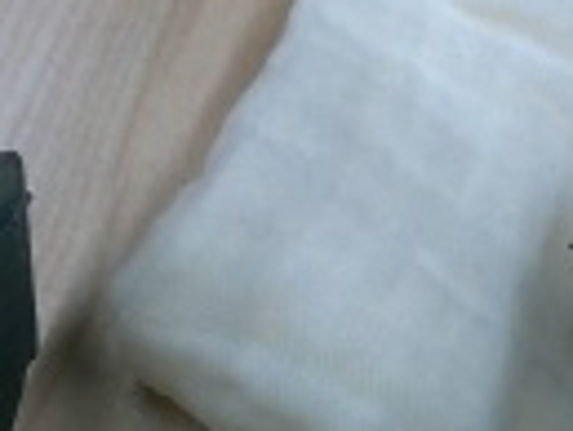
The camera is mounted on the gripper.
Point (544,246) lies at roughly 0.121m from the camera.
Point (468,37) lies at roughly 0.131m from the camera.
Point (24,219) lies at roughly 0.091m from the camera.
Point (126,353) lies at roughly 0.111m from the camera.
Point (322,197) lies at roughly 0.121m from the camera.
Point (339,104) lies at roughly 0.126m from the camera.
